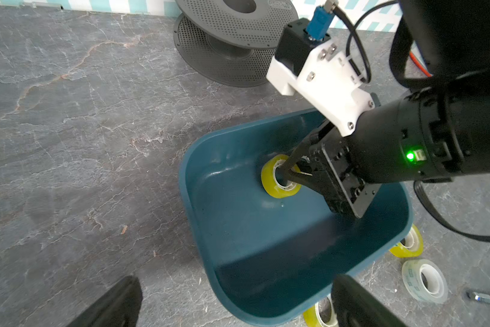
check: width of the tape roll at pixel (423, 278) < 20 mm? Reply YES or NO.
NO
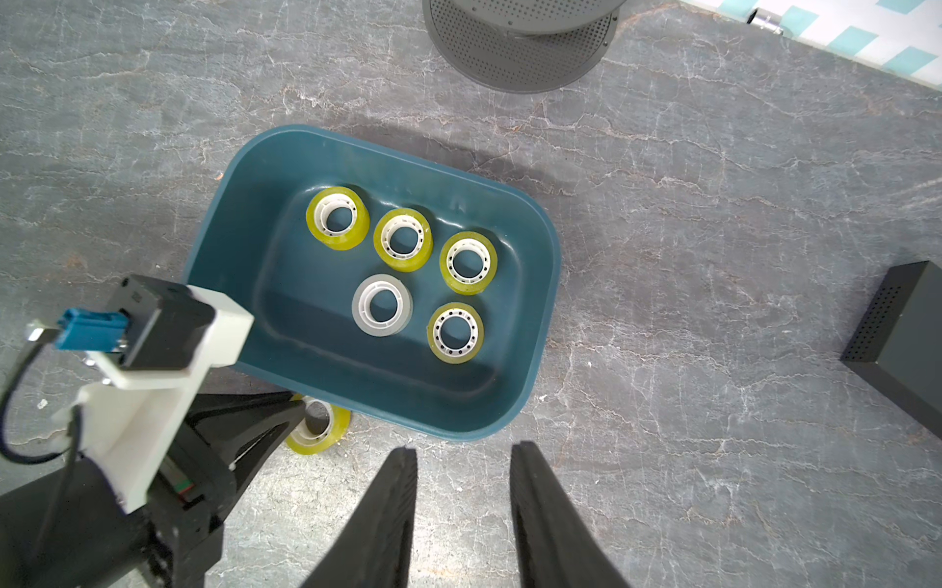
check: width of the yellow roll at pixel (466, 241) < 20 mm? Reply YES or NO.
NO
